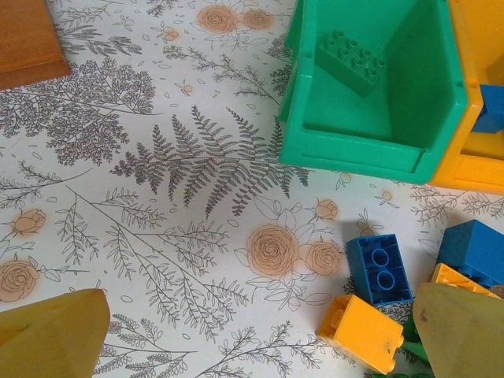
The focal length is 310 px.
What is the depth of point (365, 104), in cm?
29.6
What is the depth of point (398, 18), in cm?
29.2
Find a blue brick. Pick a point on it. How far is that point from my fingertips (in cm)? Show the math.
Where the fingertips would meet: at (260, 301), depth: about 9.4 cm
Blue brick: at (375, 261), depth: about 21.9 cm
Ahead = object depth - fingertip depth = 21.9 - 9.4 = 12.5 cm
Right of the fingertips: about 8.4 cm
Down from the fingertips: about 1.7 cm
Distance = sqrt(ahead^2 + right^2 + down^2) = sqrt(12.5^2 + 8.4^2 + 1.7^2) = 15.2 cm
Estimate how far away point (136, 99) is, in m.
0.264
